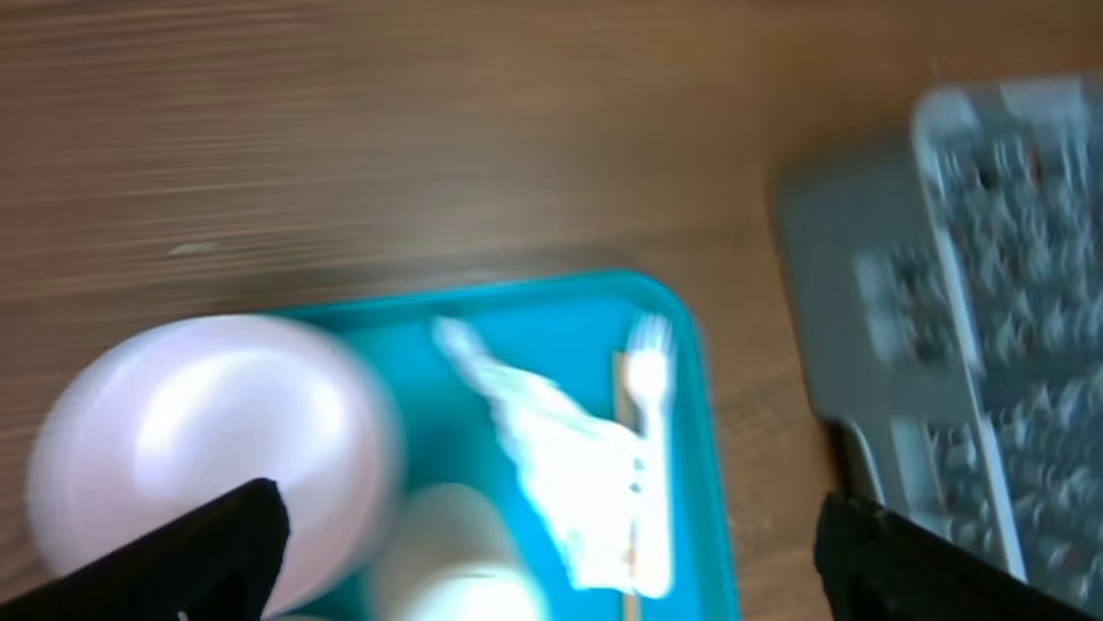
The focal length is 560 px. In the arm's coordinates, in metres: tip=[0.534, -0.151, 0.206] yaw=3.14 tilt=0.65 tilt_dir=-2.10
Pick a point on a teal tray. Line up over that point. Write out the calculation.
Teal tray: pixel (554, 321)
Where the gripper would land: (408, 412)
Offset right in the image ≈ 0.076 m
Offset up in the image ≈ 0.049 m
Image right, in the arm's axes = (cos(yaw), sin(yaw)) = (cos(3.14), sin(3.14)) = (-1.000, 0.002)
Image up, in the arm's axes = (-sin(yaw), cos(yaw)) = (-0.002, -1.000)
Move = offset right × image right + offset up × image up = 0.076 × (-1.000, 0.002) + 0.049 × (-0.002, -1.000) = (-0.076, -0.049) m
New position = tip + move = (0.534, -0.151) + (-0.076, -0.049) = (0.458, -0.200) m
Length of the move = √((-0.076)² + (-0.049)²) = 0.090 m
Already lined up (within 0.02 m)? 0.090 ≥ 0.02, so no
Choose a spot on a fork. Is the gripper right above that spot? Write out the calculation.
Fork: pixel (648, 359)
Where the gripper would land: (408, 412)
Offset right in the image ≈ 0.133 m
Offset up in the image ≈ 0.028 m
Image right, in the arm's axes = (cos(yaw), sin(yaw)) = (cos(3.14), sin(3.14)) = (-1.000, 0.002)
Image up, in the arm's axes = (-sin(yaw), cos(yaw)) = (-0.002, -1.000)
Move = offset right × image right + offset up × image up = 0.133 × (-1.000, 0.002) + 0.028 × (-0.002, -1.000) = (-0.133, -0.028) m
New position = tip + move = (0.534, -0.151) + (-0.133, -0.028) = (0.401, -0.179) m
Length of the move = √((-0.133)² + (-0.028)²) = 0.136 m
Lined up (within 0.02 m)? 0.136 ≥ 0.02, so no
